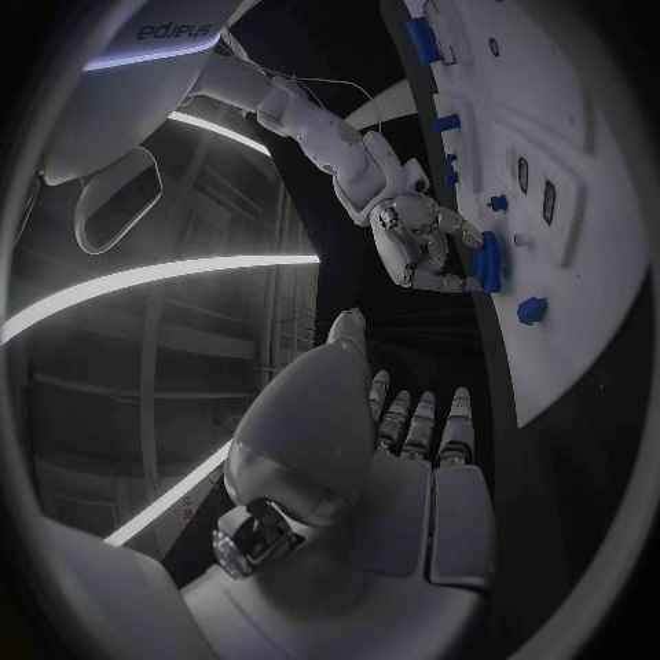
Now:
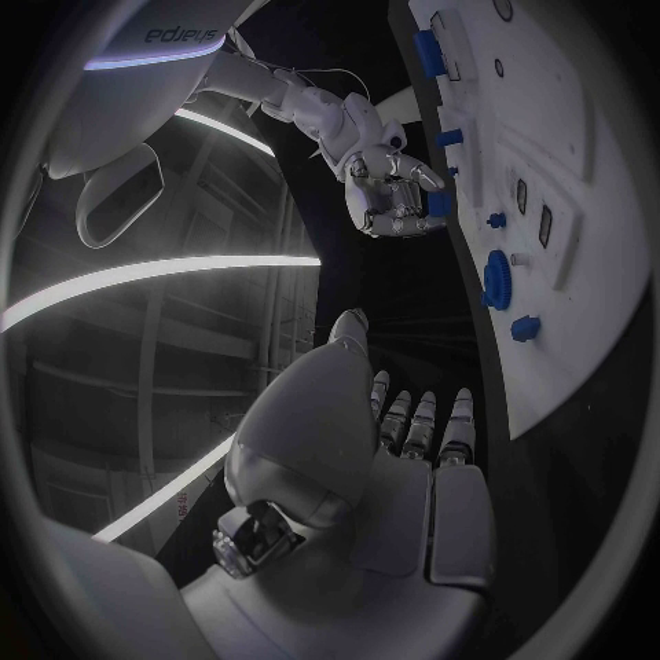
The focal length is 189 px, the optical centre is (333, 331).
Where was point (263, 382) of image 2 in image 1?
[264, 382]
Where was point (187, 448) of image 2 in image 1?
[191, 452]
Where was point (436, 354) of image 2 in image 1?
[438, 346]
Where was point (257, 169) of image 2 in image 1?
[253, 169]
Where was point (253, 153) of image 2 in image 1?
[248, 153]
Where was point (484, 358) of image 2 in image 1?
[488, 347]
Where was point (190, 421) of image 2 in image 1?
[193, 424]
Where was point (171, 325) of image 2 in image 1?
[171, 329]
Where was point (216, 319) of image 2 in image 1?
[216, 321]
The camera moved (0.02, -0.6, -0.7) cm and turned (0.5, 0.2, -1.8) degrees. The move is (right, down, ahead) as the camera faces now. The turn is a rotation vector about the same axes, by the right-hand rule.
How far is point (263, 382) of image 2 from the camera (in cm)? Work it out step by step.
Match in image 1: (264, 382)
Lens distortion: too large to triangulate
Depth ≈ 202.1 cm
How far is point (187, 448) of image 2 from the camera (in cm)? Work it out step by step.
Match in image 1: (191, 452)
Lens distortion: too large to triangulate
Depth ≈ 180.6 cm
